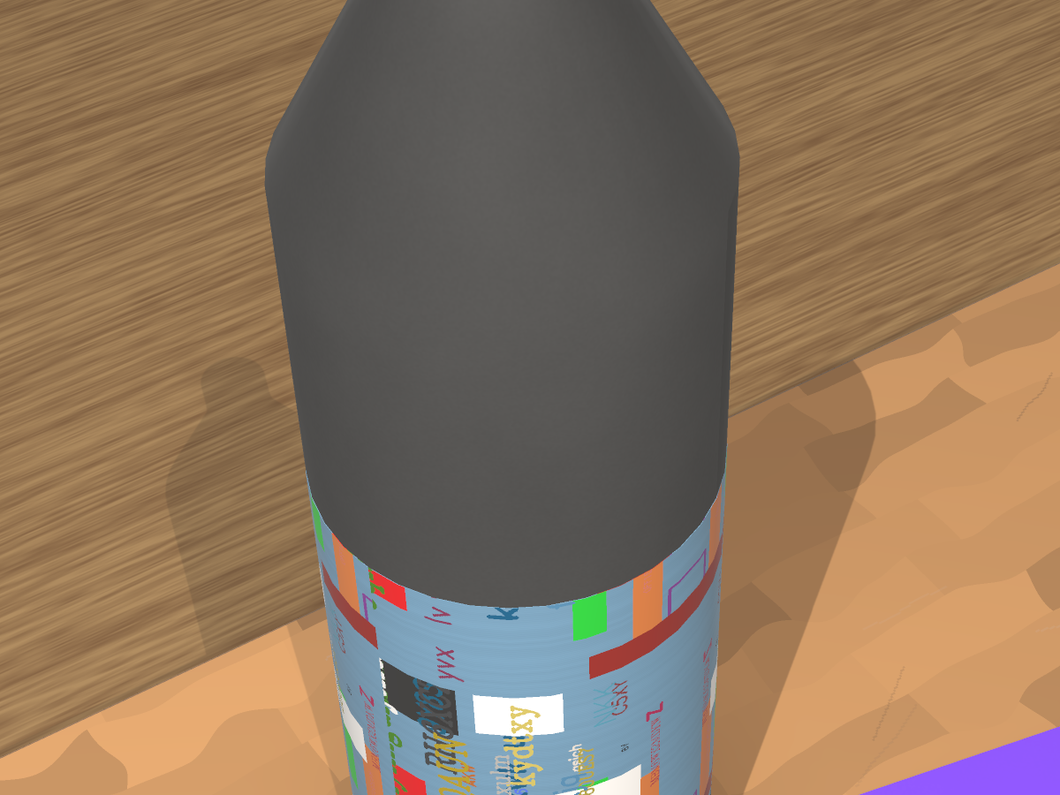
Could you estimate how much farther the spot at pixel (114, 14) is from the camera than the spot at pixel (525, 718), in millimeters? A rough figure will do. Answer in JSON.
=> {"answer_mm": 1588}
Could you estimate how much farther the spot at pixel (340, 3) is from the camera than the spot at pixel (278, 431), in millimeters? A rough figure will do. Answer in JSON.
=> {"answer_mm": 366}
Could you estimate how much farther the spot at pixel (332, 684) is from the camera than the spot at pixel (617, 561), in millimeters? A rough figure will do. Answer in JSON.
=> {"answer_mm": 186}
